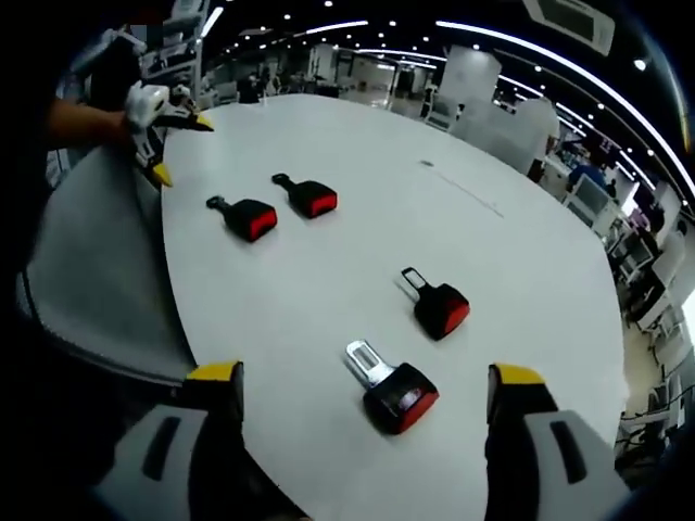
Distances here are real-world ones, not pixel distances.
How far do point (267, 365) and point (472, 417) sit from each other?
0.198 metres

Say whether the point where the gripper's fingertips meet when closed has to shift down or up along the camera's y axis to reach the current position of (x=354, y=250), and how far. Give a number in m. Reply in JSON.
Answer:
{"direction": "up", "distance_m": 0.082}

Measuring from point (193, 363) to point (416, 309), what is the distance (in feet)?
0.765

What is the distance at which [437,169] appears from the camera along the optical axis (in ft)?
1.766

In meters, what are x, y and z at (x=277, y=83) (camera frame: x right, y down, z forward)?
(-1.684, -3.984, 3.605)

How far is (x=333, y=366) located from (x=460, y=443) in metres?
0.142

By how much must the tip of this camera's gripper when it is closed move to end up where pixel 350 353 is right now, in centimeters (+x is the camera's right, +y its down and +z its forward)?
(-0.8, 1.6, 7.1)

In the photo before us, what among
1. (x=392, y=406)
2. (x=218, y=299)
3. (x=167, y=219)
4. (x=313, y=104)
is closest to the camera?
(x=392, y=406)

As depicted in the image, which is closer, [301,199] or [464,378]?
[464,378]

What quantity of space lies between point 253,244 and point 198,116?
0.313 m

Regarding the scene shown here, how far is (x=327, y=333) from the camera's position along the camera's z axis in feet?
0.688

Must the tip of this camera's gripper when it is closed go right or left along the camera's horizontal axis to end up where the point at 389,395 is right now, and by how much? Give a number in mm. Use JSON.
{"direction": "right", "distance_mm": 21}

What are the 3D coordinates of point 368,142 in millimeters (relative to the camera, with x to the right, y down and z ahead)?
(41, -366, 612)

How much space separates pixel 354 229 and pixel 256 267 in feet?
0.463

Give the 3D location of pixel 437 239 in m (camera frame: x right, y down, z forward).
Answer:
(0.123, -0.040, 0.329)

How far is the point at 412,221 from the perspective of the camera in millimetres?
349

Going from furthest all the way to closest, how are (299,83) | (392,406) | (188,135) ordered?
1. (299,83)
2. (188,135)
3. (392,406)

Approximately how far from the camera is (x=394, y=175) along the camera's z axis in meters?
0.464

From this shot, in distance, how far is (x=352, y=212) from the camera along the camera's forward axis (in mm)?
345

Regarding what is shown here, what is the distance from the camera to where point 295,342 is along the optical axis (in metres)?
0.199

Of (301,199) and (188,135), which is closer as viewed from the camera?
(301,199)

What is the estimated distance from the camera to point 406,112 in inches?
162.31

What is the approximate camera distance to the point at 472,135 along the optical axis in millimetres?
939

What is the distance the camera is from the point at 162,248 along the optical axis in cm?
26.1

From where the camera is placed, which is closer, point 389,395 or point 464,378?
point 389,395

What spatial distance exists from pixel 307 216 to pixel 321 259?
83mm

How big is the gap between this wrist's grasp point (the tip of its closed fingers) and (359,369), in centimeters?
7.0
